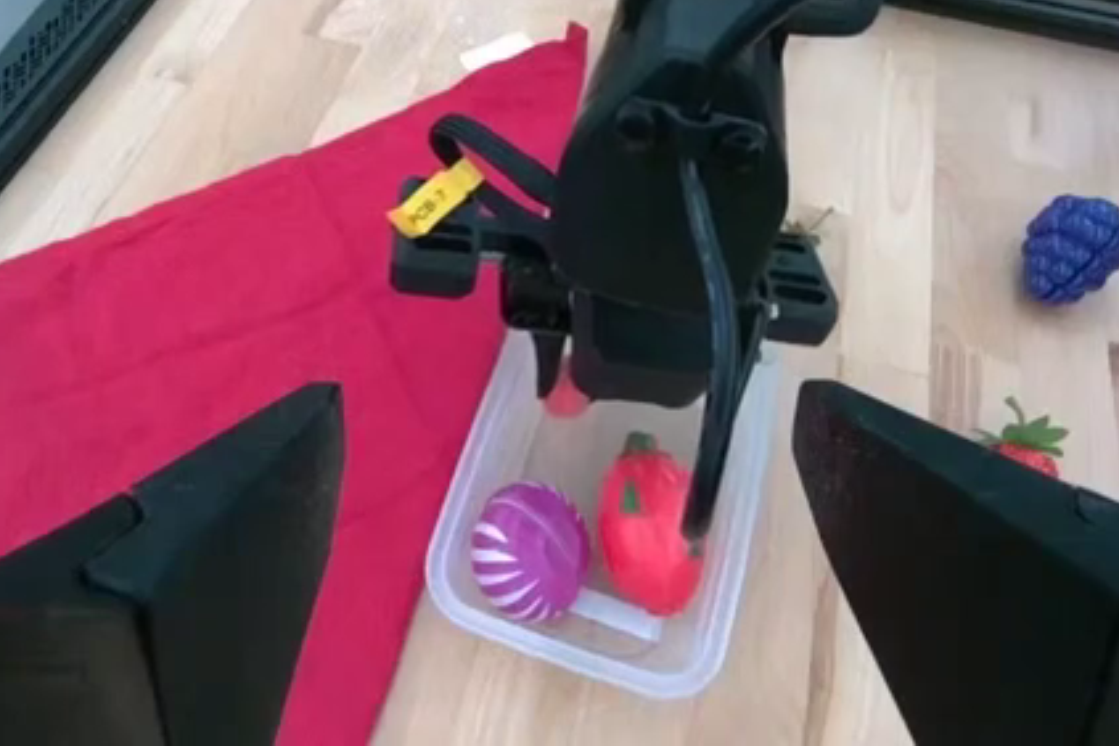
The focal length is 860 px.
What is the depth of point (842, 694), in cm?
36.2
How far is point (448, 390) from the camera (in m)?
0.436
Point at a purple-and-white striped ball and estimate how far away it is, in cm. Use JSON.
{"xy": [530, 548], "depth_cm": 34.8}
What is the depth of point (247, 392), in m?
0.433
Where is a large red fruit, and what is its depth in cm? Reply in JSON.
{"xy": [654, 562], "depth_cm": 34.7}
